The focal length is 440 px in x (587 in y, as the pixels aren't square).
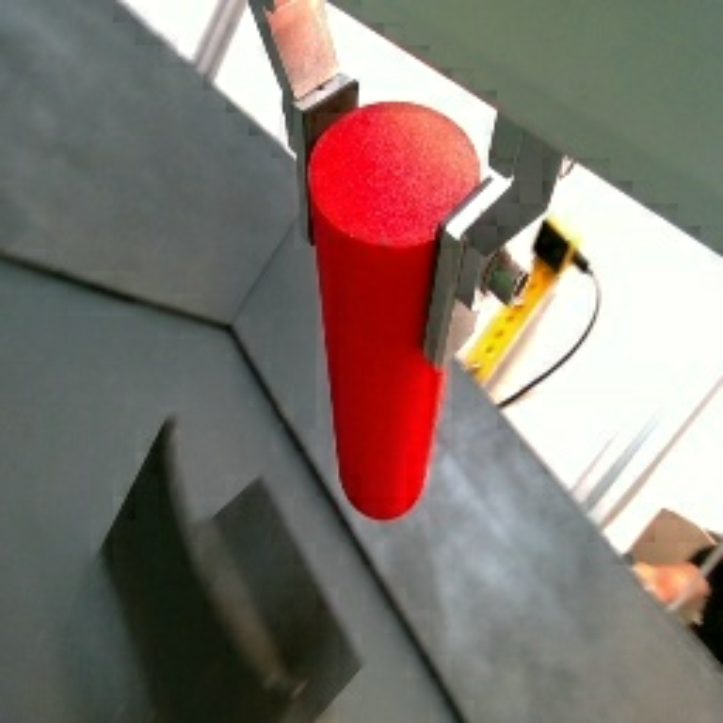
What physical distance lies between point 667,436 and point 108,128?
0.600 meters

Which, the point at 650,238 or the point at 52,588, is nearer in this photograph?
the point at 52,588

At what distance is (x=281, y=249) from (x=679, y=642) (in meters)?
0.527

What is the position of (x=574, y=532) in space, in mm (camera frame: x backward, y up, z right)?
(-434, -125, 219)

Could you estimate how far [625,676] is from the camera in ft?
1.233

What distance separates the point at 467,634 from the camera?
0.382 meters

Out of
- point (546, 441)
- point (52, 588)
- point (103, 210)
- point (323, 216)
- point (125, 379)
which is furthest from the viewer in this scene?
point (546, 441)

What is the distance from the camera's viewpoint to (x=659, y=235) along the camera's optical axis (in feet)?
1.706

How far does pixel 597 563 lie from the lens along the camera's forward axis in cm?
42.1

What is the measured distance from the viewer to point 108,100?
39.8 centimetres

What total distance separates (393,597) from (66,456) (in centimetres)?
27.1

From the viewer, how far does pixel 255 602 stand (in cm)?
28.3

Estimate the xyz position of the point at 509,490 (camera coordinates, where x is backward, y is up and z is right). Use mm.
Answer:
(-450, -96, 160)

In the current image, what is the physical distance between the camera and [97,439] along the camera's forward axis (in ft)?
0.959

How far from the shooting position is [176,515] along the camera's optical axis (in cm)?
21.5

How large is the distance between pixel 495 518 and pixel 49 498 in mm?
368

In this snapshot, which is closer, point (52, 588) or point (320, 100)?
point (320, 100)

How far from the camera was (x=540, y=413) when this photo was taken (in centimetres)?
56.4

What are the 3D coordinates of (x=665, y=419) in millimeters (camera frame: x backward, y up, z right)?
(-469, -44, 334)

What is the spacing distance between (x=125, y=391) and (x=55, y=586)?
0.476ft

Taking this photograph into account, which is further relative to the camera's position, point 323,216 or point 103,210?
point 103,210

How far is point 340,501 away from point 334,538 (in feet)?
0.100

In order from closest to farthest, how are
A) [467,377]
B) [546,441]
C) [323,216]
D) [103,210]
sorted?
[323,216] < [103,210] < [467,377] < [546,441]
